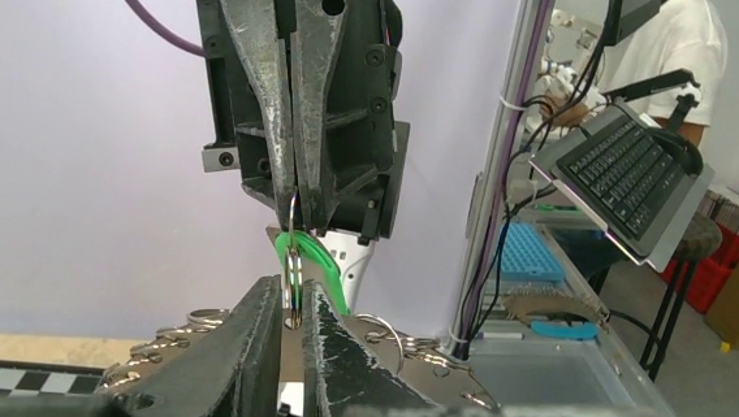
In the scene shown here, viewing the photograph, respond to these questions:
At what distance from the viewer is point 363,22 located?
0.224 m

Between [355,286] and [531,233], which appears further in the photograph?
[531,233]

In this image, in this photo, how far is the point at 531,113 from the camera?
2.446 feet

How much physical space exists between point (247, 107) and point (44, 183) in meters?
0.685

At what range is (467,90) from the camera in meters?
0.752

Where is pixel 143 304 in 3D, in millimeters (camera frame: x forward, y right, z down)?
(860, -359, 153)

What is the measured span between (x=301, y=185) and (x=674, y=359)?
2551mm

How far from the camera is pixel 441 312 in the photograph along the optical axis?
922mm

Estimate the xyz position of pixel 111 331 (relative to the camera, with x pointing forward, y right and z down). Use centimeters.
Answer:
(87.6, -42.1, 20.1)

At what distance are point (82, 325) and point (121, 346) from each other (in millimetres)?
86

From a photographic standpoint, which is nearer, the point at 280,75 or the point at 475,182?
the point at 280,75

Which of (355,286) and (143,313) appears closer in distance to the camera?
(355,286)

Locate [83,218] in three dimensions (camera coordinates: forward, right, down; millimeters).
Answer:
(785, -420, 15)

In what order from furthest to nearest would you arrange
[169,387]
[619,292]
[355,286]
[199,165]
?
[619,292]
[199,165]
[355,286]
[169,387]

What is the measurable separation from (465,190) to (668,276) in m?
2.236

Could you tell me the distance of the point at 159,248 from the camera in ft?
2.690

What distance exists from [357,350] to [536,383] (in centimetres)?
86.9

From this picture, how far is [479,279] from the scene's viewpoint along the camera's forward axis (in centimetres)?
85.7

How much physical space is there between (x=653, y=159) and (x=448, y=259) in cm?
33.4

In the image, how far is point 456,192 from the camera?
0.823 meters

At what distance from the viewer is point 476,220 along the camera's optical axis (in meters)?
0.817

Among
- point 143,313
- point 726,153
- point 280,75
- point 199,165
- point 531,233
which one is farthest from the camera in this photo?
point 726,153

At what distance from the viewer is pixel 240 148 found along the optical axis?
0.216 metres
